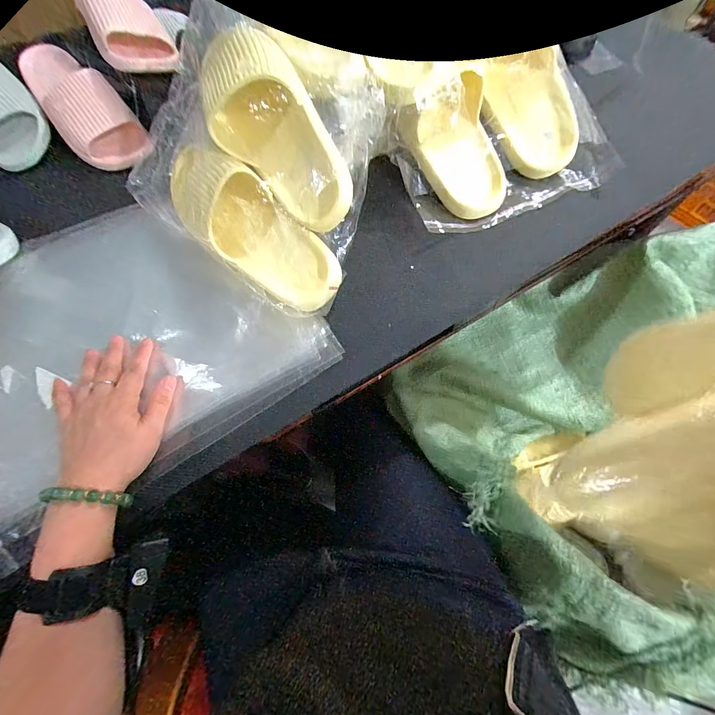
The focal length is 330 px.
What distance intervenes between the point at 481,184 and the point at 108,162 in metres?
0.544

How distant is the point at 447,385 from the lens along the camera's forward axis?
1.944 feet

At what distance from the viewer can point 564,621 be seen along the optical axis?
1.347 ft

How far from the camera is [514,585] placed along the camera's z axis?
16.34 inches

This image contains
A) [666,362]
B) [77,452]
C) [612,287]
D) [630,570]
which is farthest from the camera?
[612,287]

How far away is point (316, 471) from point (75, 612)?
0.248 metres

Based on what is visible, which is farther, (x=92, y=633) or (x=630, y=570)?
(x=630, y=570)

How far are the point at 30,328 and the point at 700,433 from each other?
0.759m

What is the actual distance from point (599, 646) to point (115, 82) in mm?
993

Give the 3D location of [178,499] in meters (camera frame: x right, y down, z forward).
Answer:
(-0.173, 0.138, 0.323)

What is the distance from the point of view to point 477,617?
0.404 meters

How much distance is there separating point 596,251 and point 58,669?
84.7 cm

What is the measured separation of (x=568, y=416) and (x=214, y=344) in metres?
0.576

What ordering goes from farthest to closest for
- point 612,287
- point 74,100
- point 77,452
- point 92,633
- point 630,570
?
point 612,287, point 74,100, point 630,570, point 77,452, point 92,633

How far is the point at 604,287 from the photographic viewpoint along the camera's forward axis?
1.950 ft

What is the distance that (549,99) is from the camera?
1.417 feet

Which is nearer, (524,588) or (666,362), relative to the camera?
(666,362)

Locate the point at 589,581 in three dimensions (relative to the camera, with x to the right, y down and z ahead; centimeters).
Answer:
(26.3, 25.5, 37.7)

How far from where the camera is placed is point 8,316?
416 millimetres

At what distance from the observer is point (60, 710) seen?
25.1 centimetres

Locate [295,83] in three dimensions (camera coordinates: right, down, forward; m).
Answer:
(-0.062, -0.274, 0.337)

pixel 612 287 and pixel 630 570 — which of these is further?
pixel 612 287

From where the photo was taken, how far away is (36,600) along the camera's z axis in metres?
0.258
